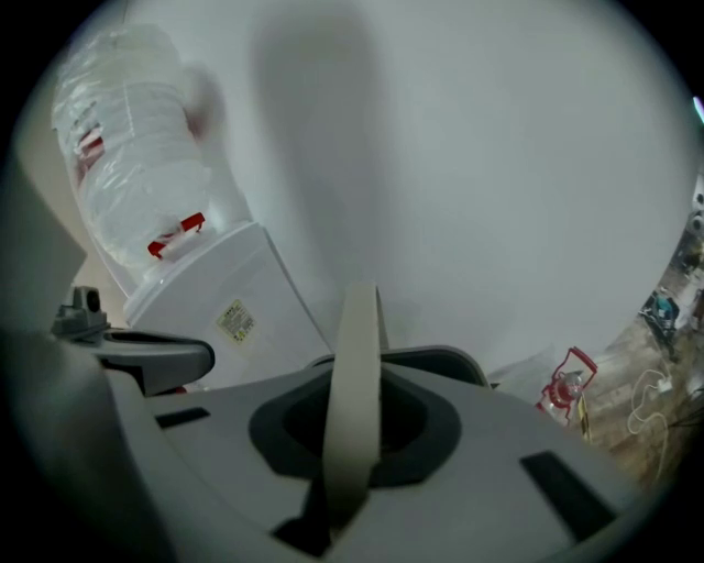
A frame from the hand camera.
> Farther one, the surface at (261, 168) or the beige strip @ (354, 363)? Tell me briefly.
The surface at (261, 168), it's more distant.
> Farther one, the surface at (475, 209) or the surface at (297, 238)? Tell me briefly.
The surface at (297, 238), it's more distant.
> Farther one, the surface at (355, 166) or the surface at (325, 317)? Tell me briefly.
The surface at (325, 317), it's more distant.
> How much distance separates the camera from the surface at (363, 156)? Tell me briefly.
Depth: 20.4 centimetres.
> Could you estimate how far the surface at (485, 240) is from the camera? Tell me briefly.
About 22.4 centimetres from the camera.
